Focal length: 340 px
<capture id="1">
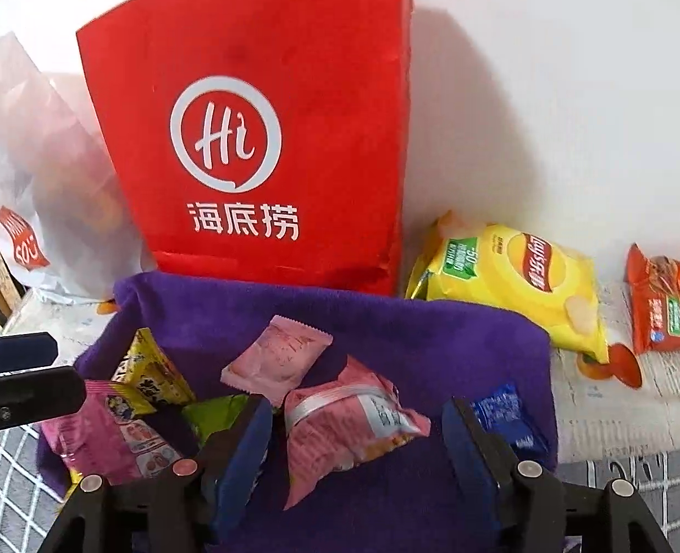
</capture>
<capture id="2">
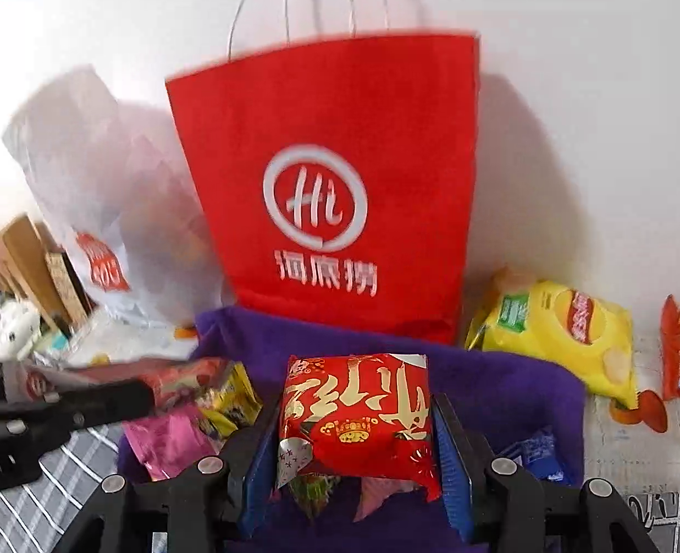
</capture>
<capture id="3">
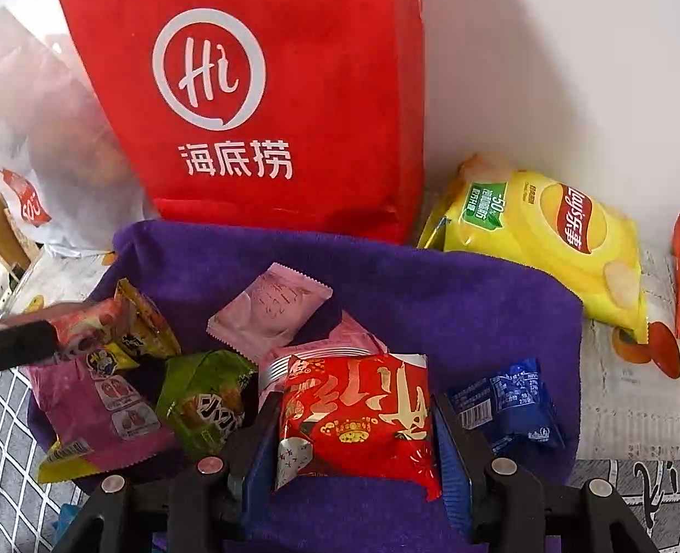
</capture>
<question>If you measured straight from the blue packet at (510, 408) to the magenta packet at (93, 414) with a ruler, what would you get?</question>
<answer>22cm</answer>
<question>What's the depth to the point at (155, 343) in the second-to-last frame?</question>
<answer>36cm</answer>
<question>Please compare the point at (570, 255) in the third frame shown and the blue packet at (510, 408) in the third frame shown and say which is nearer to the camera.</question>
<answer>the blue packet at (510, 408) in the third frame shown</answer>
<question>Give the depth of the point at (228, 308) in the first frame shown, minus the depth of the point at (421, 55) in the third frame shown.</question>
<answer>8cm</answer>
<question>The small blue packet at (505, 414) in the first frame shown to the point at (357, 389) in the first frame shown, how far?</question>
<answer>9cm</answer>
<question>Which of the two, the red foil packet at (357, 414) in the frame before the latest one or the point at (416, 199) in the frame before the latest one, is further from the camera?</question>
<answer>the point at (416, 199) in the frame before the latest one</answer>
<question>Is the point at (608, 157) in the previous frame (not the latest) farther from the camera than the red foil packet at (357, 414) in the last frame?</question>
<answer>yes</answer>
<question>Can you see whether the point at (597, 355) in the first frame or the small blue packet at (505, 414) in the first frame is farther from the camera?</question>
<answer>the point at (597, 355) in the first frame</answer>
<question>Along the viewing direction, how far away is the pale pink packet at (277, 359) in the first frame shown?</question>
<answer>23cm</answer>
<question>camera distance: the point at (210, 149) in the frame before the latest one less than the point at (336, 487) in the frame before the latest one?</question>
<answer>no</answer>
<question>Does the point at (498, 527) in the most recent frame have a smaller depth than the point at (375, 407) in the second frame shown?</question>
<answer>yes</answer>
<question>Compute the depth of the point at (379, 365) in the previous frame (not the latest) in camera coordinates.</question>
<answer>11cm</answer>
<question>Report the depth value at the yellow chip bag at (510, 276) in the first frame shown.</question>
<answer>25cm</answer>
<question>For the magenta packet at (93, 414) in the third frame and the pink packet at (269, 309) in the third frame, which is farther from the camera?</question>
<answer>the pink packet</answer>
